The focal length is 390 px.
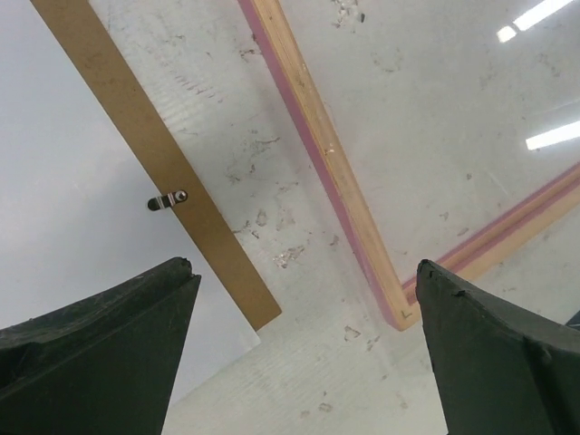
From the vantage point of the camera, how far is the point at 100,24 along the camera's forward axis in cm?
21.4

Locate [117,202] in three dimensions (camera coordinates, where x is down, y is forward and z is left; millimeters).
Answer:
(-8, 229, 97)

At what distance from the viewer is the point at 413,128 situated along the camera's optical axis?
0.282 metres

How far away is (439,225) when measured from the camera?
0.300 meters

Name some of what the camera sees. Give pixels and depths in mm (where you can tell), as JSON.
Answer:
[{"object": "clear pane", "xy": [478, 99]}, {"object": "small metal clip", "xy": [168, 199], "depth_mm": 235}]

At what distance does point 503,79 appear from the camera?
30.0cm

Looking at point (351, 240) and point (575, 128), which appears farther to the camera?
point (575, 128)

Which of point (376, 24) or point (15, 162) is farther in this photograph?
point (376, 24)

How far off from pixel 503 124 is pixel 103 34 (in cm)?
28.8

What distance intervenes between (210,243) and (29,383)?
18.0cm

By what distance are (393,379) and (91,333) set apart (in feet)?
0.909

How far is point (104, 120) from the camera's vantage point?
221 millimetres

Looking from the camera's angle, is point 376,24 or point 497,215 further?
point 497,215

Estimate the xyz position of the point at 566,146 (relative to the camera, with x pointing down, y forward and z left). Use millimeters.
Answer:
(-63, 331, -247)

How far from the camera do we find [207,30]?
23.1cm

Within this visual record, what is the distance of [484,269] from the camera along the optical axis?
31.9 cm

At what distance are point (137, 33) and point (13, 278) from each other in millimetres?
149

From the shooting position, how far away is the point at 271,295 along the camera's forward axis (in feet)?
0.870
